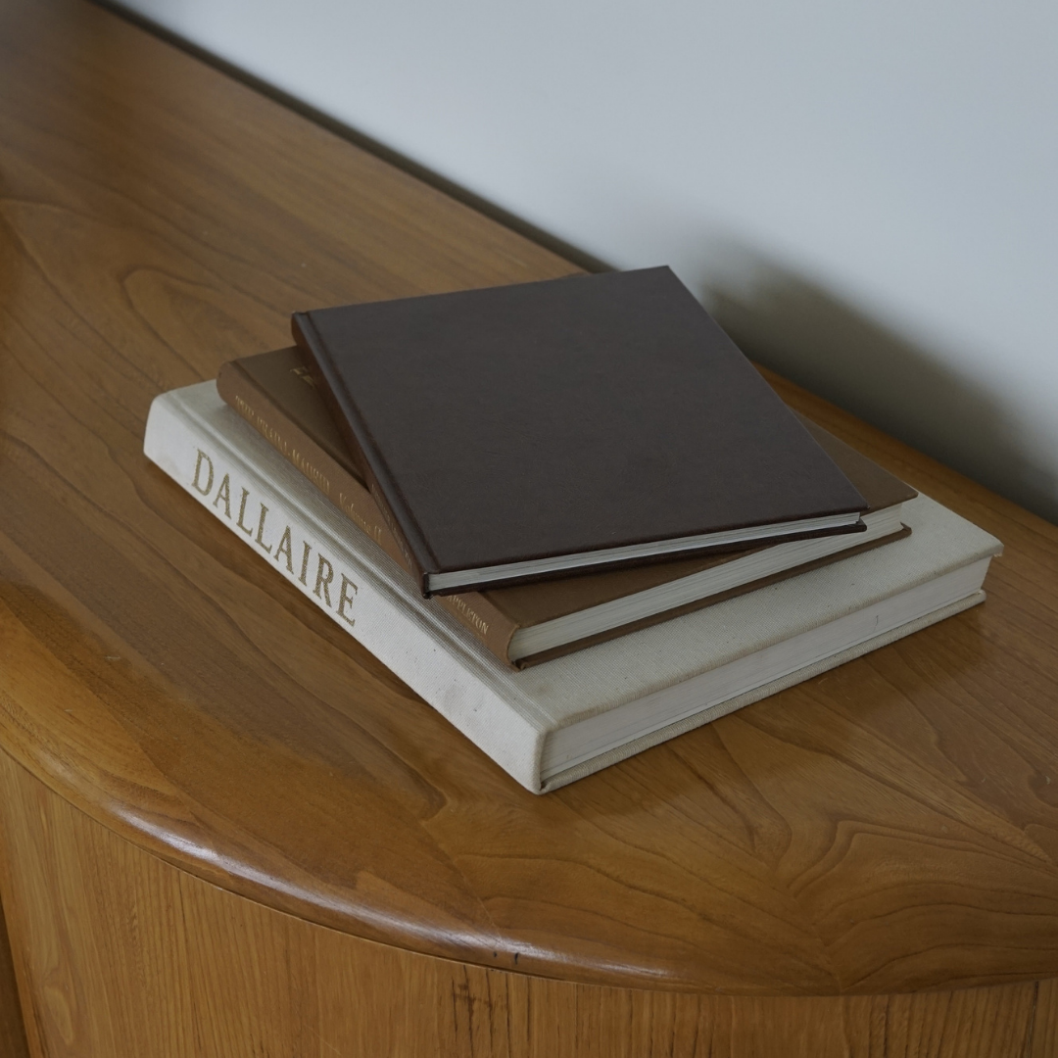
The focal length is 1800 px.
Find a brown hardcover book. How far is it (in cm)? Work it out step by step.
Pixel: (540, 602)
Edge pixels: (222, 396), (904, 533)
Span in the image = sqrt((904 - 222)**2 + (533 - 396)**2) = 696 px
Actual span ~ 27.8 cm
Depth = focal length * actual span / span in the image = 1800 * 27.8 / 696 = 71.9 cm
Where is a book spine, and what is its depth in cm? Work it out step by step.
Pixel: (341, 582)
Edge pixels: (154, 408), (538, 759)
Span in the image = sqrt((538 - 154)**2 + (759 - 408)**2) = 520 px
Actual span ~ 21.5 cm
Depth = focal length * actual span / span in the image = 1800 * 21.5 / 520 = 74.4 cm
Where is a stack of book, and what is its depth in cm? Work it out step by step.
Pixel: (563, 510)
Edge pixels: (150, 414), (982, 599)
Span in the image = sqrt((982 - 150)**2 + (599 - 414)**2) = 852 px
Actual span ~ 35.0 cm
Depth = focal length * actual span / span in the image = 1800 * 35.0 / 852 = 73.9 cm
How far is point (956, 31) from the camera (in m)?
0.84
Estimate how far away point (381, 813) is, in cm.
68.2
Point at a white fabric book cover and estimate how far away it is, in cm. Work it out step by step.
Pixel: (589, 680)
Edge pixels: (150, 458), (982, 598)
Span in the image = sqrt((982 - 150)**2 + (598 - 458)**2) = 844 px
Actual span ~ 34.4 cm
Depth = focal length * actual span / span in the image = 1800 * 34.4 / 844 = 73.4 cm
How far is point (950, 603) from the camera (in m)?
0.81
